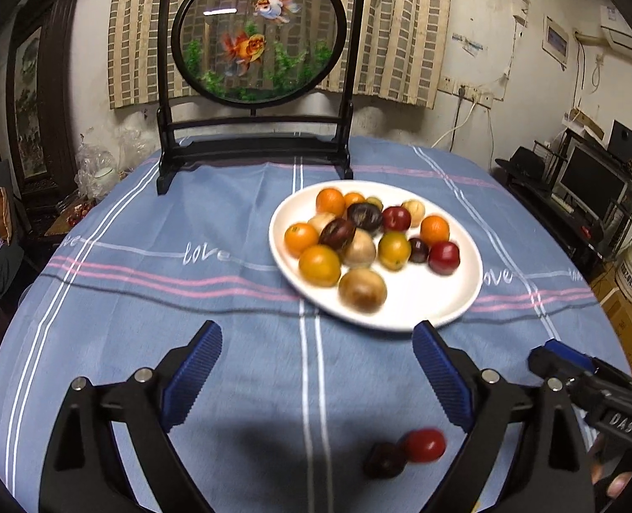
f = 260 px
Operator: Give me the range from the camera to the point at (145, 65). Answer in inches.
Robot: About 25.9 in from the camera.
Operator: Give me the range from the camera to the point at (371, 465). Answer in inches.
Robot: About 5.1 in from the camera.
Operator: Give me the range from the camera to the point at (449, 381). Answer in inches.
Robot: About 2.9 in from the camera.
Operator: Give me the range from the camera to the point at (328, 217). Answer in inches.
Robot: About 11.7 in from the camera.
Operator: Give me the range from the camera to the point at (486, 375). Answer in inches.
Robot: About 2.6 in from the camera.
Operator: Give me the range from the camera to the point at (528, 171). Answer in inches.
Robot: About 34.0 in from the camera.
